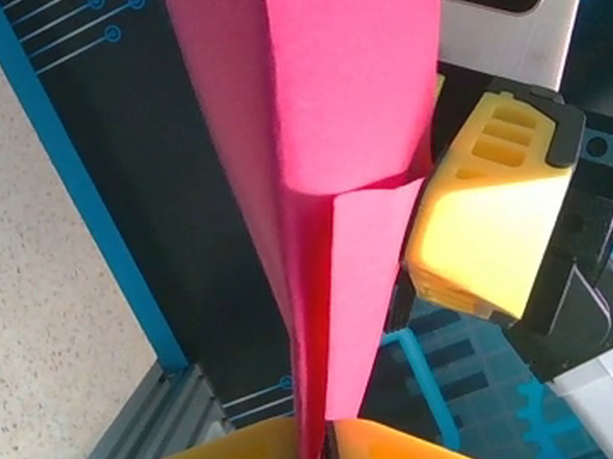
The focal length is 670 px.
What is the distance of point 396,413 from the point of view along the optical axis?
0.71 meters

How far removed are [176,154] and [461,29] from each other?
1.828 feet

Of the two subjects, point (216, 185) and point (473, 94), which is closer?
point (473, 94)

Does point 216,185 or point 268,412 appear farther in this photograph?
point 268,412

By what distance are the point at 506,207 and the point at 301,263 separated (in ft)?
0.24

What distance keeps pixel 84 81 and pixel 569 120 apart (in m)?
0.64

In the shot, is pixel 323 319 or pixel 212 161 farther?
pixel 212 161

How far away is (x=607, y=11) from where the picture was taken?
0.816 feet

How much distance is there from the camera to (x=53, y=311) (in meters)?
0.57

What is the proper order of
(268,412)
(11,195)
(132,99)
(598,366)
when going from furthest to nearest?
(268,412), (132,99), (11,195), (598,366)

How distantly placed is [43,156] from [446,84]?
54.3cm

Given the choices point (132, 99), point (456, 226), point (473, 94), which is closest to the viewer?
point (456, 226)

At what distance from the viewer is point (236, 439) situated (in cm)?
8.1

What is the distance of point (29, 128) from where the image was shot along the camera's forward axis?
2.101 feet

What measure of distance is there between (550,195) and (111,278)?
597 mm

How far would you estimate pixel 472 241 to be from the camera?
0.432ft

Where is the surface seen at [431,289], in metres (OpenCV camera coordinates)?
(0.028, 0.013, 0.150)

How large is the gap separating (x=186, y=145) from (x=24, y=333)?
272 millimetres

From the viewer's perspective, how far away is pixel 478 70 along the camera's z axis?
7.72 inches

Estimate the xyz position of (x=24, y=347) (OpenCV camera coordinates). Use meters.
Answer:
(-0.218, 0.091, 0.518)

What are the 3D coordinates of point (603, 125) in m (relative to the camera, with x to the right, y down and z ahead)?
(0.091, -0.032, 0.202)

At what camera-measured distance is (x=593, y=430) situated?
35.1 cm

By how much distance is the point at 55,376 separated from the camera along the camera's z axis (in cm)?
54.0
